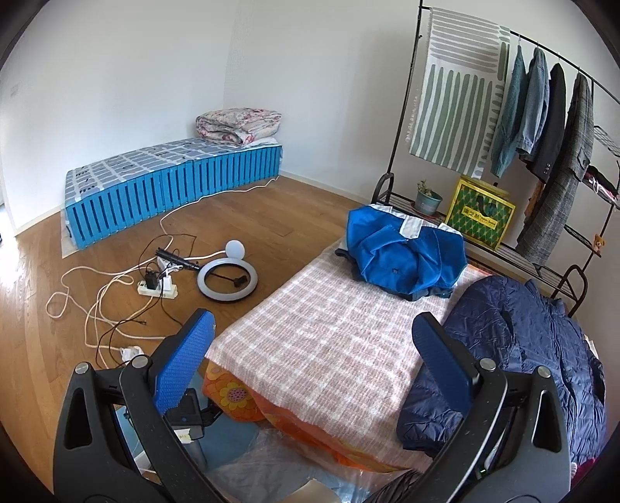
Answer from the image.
| the blue slatted mattress at pixel <170, 190> depth estimate | 1331 mm |
| the pink checked blanket at pixel <329, 348> distance to camera | 412 mm |
| which farther the yellow-green bag at pixel <480, 216> or the surface at <232, 431> | the yellow-green bag at pixel <480, 216> |
| camera-nearest of the potted plant at pixel <428, 199> and the bright blue jacket at pixel <403, 255> | the bright blue jacket |
| the surface at <324, 124> vs the surface at <199, 273> nearer camera | the surface at <199, 273> |
